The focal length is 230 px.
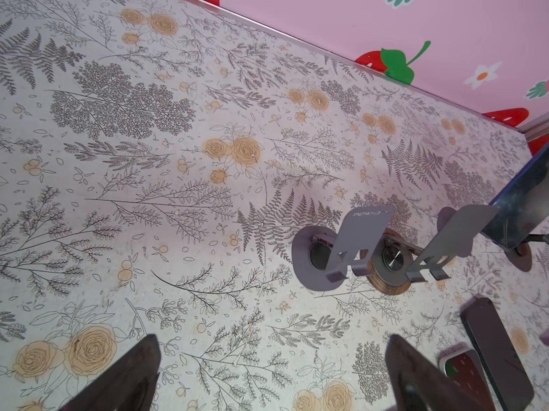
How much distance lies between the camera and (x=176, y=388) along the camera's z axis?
217mm

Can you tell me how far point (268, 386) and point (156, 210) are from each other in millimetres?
222

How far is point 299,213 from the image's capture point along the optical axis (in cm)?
32.4

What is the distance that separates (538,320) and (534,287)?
0.189 feet

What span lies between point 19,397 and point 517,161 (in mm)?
921

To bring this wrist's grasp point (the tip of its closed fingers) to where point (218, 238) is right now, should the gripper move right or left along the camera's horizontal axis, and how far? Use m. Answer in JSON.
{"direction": "left", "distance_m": 0.067}

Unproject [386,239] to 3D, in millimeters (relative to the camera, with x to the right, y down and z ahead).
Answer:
(166, 48, 339)

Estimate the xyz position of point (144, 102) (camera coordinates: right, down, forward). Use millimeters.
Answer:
(-169, -124, 305)

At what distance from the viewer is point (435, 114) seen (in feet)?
1.68

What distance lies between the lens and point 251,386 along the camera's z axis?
23.7cm

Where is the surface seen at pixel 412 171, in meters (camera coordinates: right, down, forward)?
(0.256, -0.058, 0.430)

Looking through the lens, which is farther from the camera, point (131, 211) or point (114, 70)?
point (114, 70)

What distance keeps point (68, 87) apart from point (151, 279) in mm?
239

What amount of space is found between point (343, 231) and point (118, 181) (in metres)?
0.25

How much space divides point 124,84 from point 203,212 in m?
0.19

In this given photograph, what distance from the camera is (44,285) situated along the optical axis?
21.3 cm

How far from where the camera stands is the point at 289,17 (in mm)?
445

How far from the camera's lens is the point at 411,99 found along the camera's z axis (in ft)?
1.65

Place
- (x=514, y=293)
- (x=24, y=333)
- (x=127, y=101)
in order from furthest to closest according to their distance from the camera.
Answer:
(x=514, y=293) → (x=127, y=101) → (x=24, y=333)

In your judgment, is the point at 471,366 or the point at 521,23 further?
the point at 521,23

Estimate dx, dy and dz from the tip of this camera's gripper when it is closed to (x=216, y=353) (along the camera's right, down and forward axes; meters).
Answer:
(-0.061, 0.092, 0.145)

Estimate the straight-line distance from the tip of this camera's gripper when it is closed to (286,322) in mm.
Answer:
194

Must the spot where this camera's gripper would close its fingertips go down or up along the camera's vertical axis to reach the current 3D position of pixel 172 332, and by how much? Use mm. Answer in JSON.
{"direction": "down", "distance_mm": 67}

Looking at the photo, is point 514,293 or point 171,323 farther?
point 514,293

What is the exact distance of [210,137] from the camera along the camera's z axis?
12.56 inches

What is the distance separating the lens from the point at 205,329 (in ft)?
0.79

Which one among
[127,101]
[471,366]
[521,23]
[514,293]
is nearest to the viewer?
[127,101]
